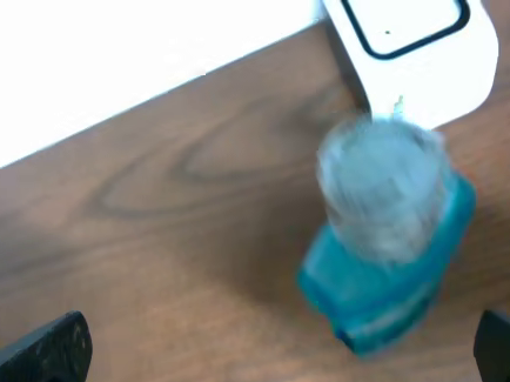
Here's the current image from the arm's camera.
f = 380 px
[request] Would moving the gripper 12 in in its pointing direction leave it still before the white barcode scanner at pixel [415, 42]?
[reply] no
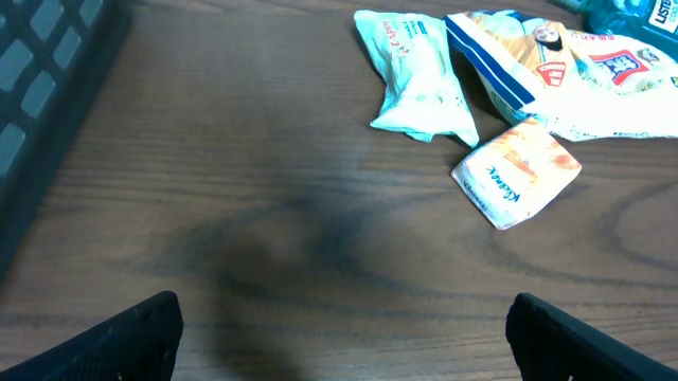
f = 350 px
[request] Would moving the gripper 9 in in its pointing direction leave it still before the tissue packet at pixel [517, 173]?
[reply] no
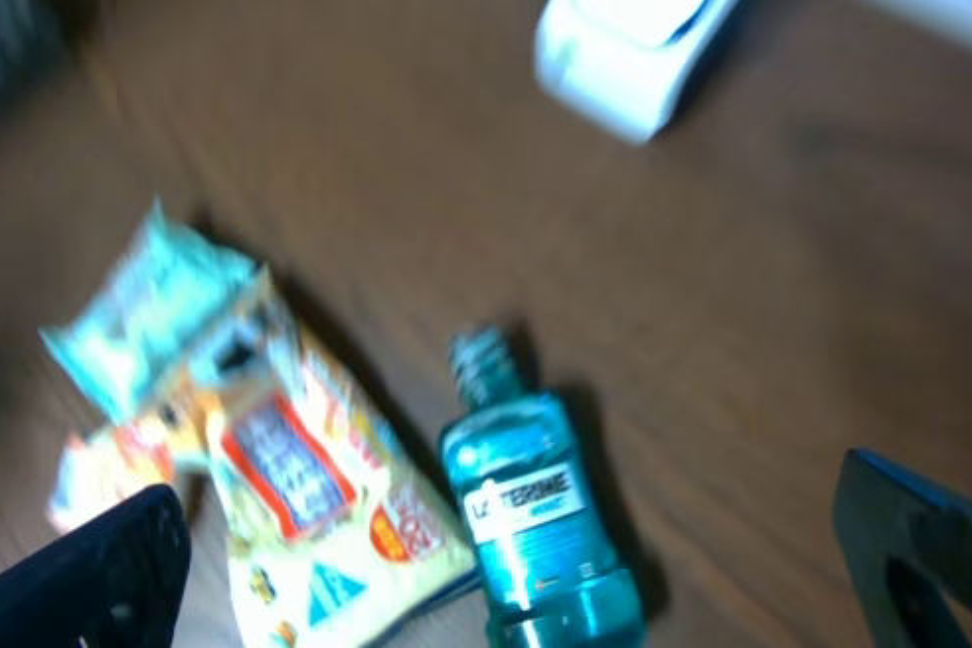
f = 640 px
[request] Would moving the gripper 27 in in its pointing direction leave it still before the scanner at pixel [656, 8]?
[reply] no
